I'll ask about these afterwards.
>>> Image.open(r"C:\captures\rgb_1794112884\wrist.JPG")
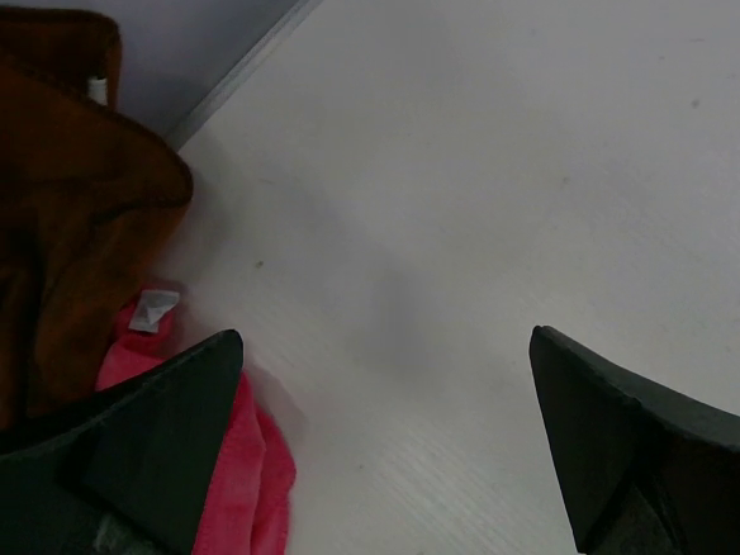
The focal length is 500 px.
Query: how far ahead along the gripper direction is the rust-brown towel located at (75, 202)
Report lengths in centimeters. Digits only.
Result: 10.5
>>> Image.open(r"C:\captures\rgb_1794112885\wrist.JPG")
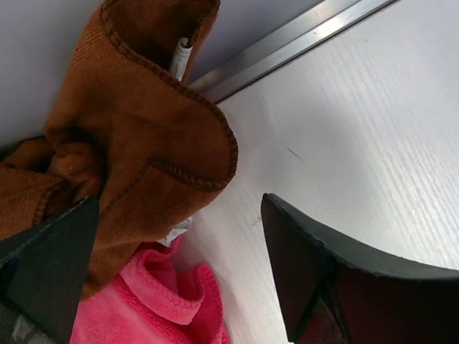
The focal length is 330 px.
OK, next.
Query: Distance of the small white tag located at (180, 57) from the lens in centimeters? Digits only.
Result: 16.6
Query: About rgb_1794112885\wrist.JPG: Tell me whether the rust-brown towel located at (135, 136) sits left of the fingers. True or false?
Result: true
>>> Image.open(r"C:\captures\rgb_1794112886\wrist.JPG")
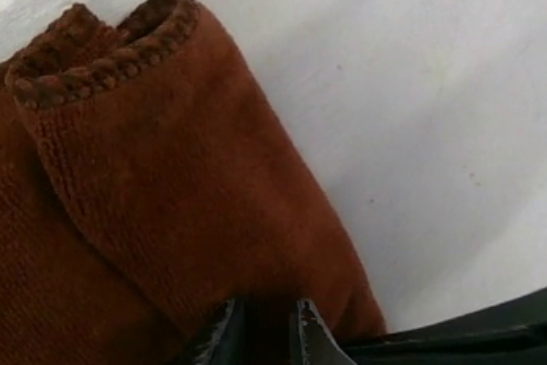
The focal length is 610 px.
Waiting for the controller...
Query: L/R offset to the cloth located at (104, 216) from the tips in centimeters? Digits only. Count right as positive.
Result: -3.3
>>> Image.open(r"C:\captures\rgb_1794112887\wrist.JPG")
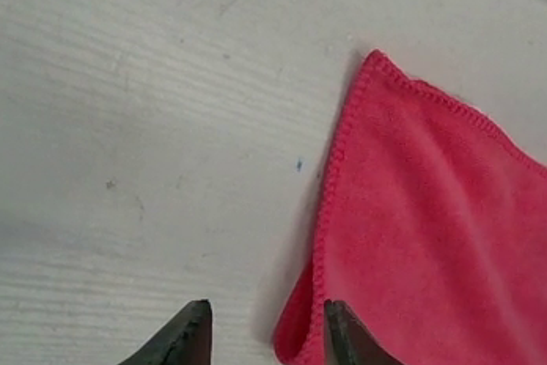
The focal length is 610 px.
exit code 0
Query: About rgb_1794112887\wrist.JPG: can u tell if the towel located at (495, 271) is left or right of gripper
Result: right
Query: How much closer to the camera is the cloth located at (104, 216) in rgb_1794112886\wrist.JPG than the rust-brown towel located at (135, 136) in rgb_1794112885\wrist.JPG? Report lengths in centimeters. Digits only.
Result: 7.0
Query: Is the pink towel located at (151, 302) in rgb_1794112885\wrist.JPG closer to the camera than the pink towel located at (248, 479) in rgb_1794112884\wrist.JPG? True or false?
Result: true
